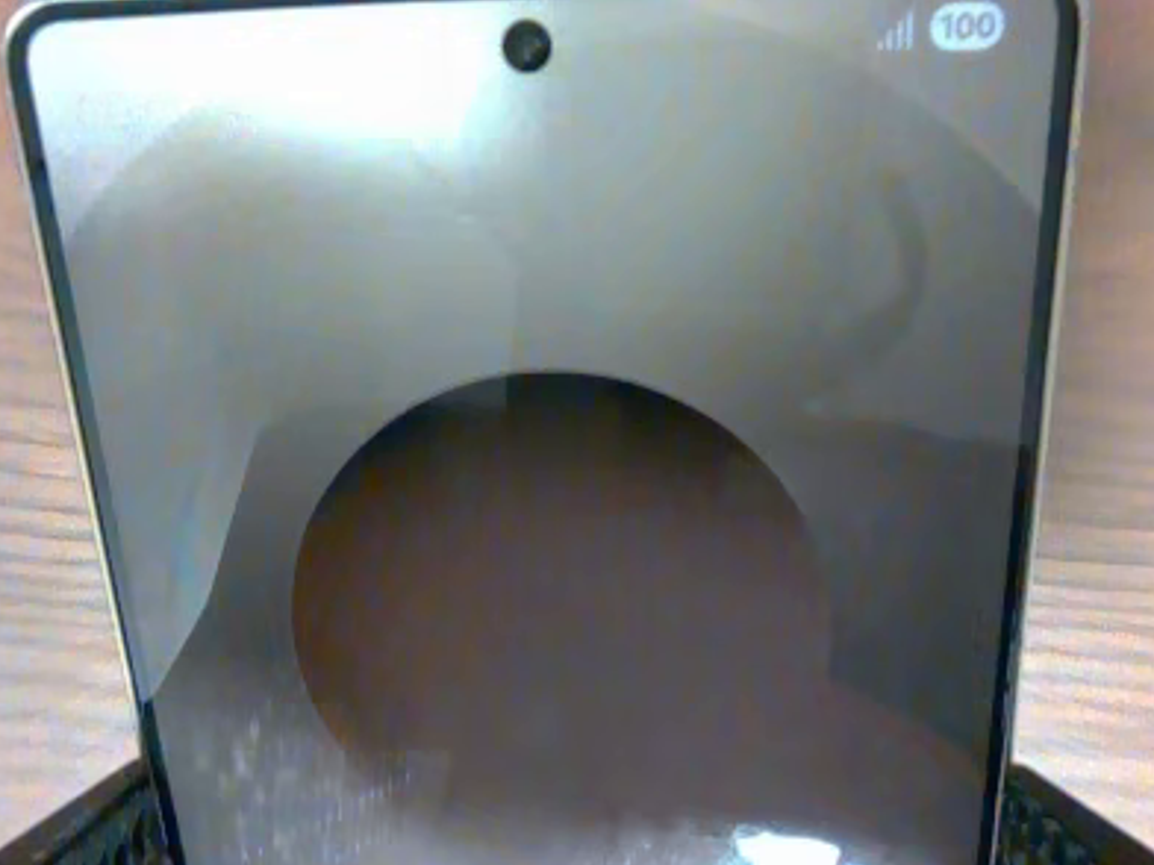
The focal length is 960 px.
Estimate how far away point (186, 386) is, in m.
0.070
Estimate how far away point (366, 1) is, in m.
0.061
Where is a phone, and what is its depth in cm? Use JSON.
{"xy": [551, 254], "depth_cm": 6.6}
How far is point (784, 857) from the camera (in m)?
0.081
